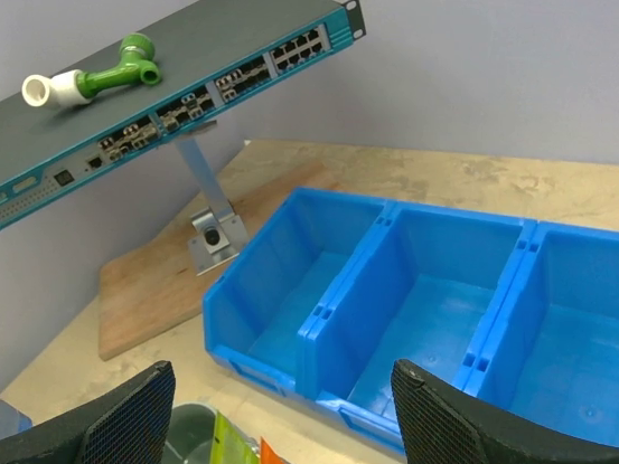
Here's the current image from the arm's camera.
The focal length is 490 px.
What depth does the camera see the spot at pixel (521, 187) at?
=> 68.4 cm
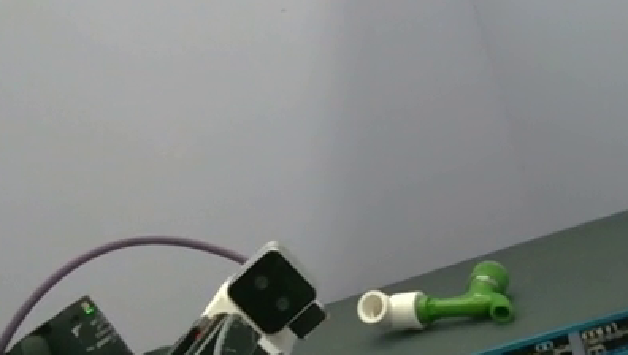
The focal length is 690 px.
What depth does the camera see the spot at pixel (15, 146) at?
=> 76.9 cm
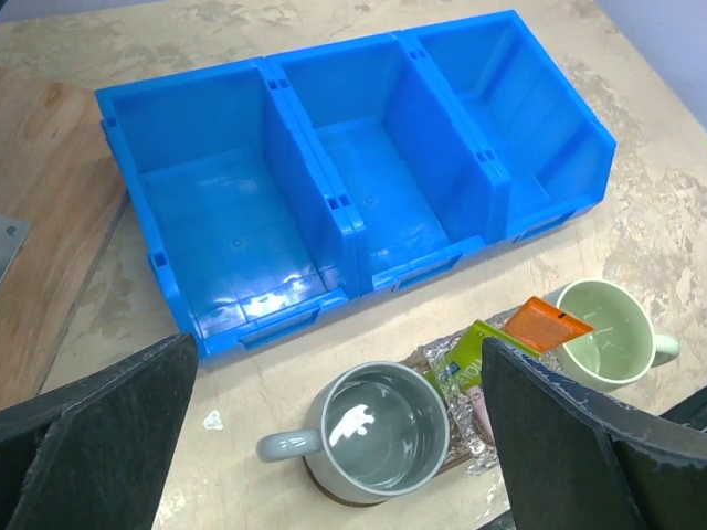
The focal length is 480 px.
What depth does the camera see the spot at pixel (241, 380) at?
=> 43.4 cm
